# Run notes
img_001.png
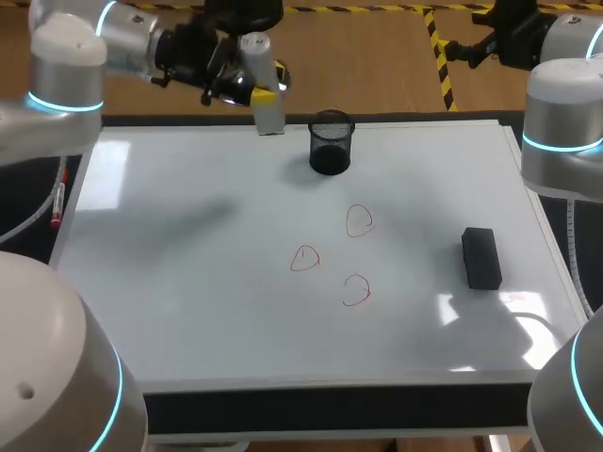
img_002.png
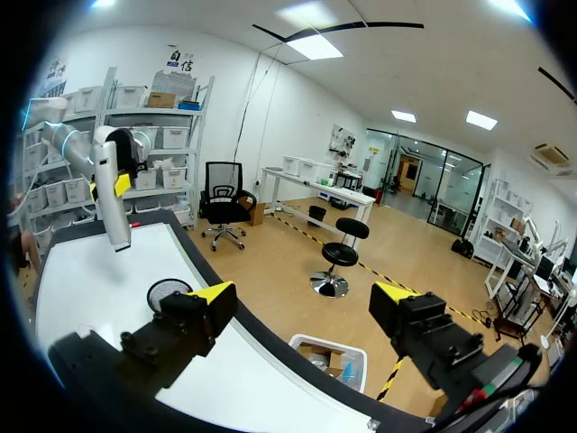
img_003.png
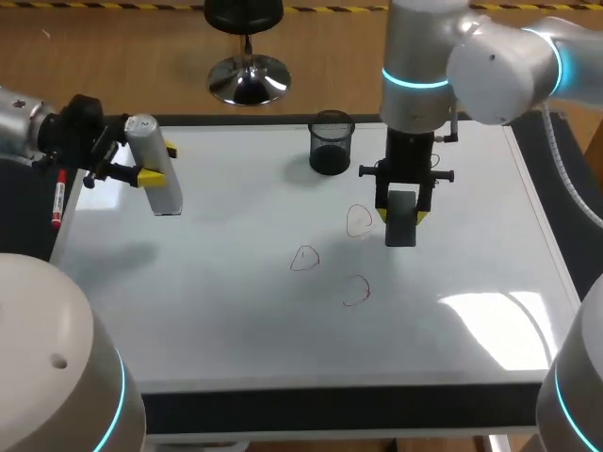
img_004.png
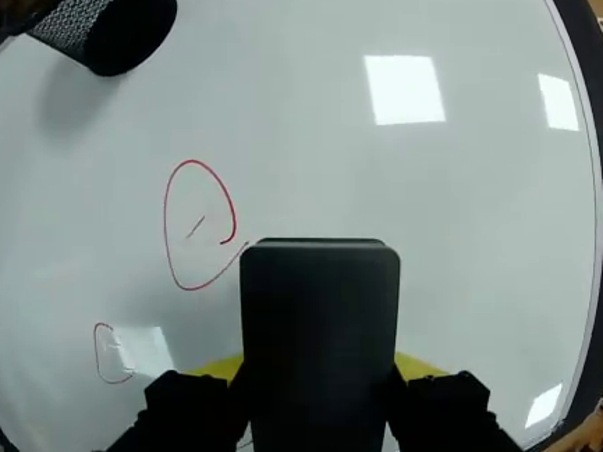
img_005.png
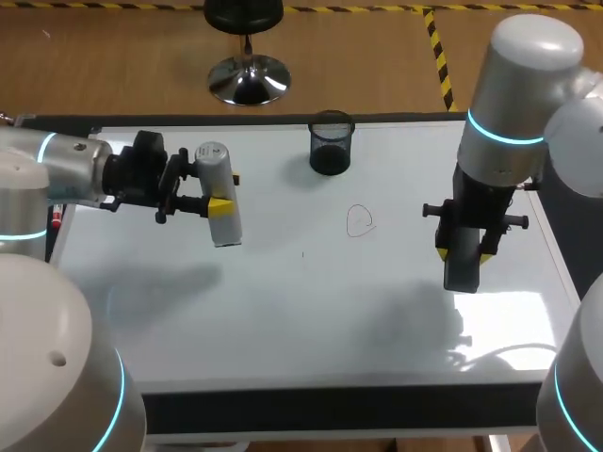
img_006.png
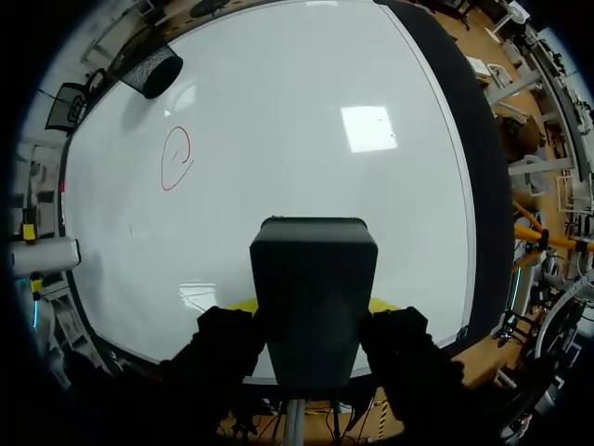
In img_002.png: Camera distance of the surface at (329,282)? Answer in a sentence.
The z-distance from the camera to the surface at (329,282) is 5.6 ft.
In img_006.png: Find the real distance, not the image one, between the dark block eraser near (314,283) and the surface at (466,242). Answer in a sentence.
Measured in 3D, the distance from the dark block eraser near (314,283) to the surface at (466,242) is 0.7 ft.
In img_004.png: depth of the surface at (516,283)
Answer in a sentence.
The camera is separated from the surface at (516,283) by 0.6 ft.
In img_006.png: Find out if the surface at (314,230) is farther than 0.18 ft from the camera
yes
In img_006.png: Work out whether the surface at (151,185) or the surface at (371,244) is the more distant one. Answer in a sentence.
Of the two, the surface at (151,185) and the surface at (371,244), the farther is the surface at (151,185).
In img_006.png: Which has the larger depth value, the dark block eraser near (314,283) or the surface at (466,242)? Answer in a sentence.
Of the dark block eraser near (314,283) and the surface at (466,242), the one farther from the camera is the surface at (466,242).
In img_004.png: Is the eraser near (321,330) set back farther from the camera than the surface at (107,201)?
no
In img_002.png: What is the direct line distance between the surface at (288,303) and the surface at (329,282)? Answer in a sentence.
As the crow flies, the surface at (288,303) to the surface at (329,282) is 1.6 ft.
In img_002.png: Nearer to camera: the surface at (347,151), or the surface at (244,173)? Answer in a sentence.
Of the two, the surface at (347,151) and the surface at (244,173), the one nearest the camera is the surface at (244,173).
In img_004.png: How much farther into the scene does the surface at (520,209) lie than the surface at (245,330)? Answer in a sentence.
The difference in camera distance, the surface at (520,209) minus the surface at (245,330), is 0.3 ft.
